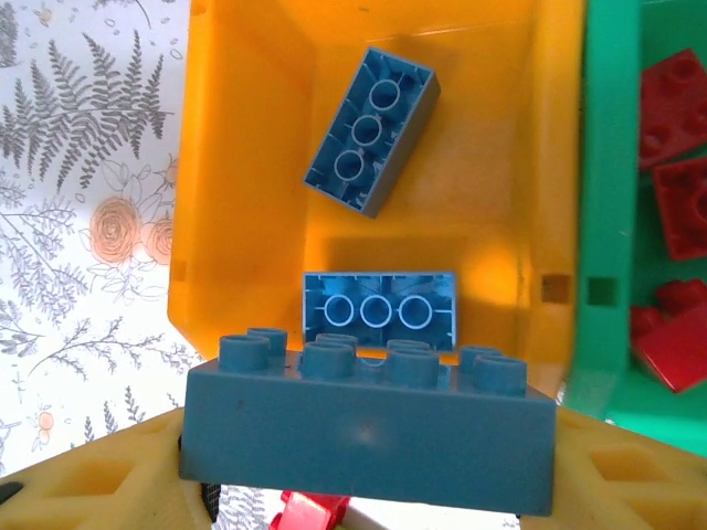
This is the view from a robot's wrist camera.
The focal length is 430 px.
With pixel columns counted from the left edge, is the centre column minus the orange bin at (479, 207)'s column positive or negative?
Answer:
negative
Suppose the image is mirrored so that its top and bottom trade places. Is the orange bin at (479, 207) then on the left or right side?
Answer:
right
